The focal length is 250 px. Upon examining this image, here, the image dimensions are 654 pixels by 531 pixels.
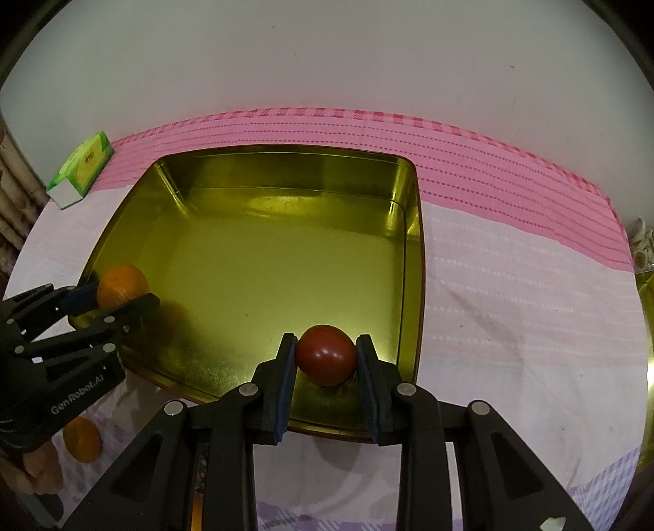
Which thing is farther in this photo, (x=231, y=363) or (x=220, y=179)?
(x=220, y=179)

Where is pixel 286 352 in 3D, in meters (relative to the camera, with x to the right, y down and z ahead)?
(-0.016, 0.031, 0.101)

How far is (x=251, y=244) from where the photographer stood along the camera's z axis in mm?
191

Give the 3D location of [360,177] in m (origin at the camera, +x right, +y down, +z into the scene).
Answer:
(0.027, -0.077, 0.183)

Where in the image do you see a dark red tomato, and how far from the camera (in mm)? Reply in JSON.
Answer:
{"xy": [327, 358], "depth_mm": 102}

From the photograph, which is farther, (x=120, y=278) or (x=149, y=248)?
(x=149, y=248)

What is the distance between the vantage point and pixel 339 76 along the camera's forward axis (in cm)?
24.1

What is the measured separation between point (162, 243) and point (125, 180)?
7.34 inches

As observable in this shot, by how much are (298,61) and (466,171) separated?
0.244m

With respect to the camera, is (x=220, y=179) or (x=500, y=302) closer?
(x=500, y=302)

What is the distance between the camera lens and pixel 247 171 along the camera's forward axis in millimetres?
200

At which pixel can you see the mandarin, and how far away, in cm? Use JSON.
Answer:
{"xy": [122, 283], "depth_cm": 12.6}

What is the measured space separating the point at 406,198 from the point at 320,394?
0.147 m

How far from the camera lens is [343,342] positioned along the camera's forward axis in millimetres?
107

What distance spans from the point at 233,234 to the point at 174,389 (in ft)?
0.430

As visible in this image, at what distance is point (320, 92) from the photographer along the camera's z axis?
0.266 meters

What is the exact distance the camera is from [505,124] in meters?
0.226

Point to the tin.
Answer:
(413, 266)

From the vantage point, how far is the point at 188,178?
0.210 meters

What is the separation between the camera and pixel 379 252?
181 mm
